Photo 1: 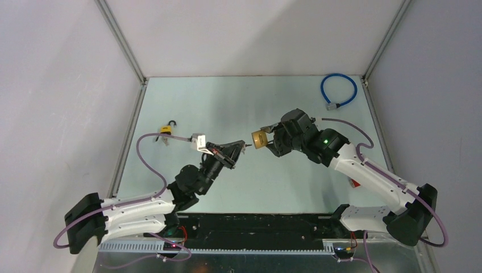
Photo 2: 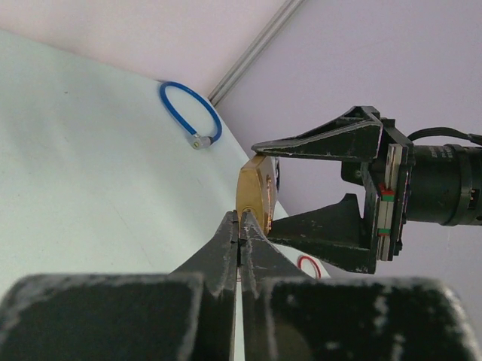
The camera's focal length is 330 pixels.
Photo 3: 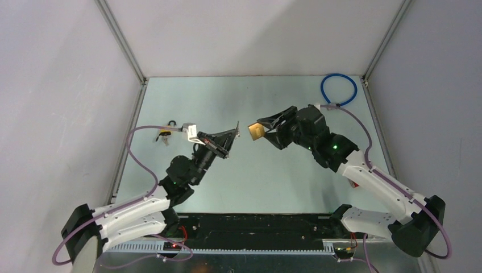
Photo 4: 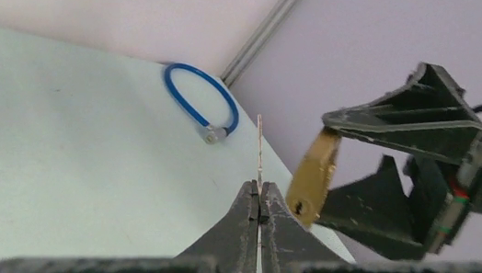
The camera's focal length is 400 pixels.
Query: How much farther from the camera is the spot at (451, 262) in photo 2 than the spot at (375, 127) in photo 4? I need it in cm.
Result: 43.7 centimetres
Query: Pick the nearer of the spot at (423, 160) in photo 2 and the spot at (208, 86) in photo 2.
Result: The spot at (423, 160) in photo 2
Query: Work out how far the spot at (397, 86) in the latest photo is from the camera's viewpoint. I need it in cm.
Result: 76.6 centimetres
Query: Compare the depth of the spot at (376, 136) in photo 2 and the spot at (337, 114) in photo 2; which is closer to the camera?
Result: The spot at (376, 136) in photo 2
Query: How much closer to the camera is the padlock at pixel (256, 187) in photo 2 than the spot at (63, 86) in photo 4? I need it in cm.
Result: 40.3 centimetres
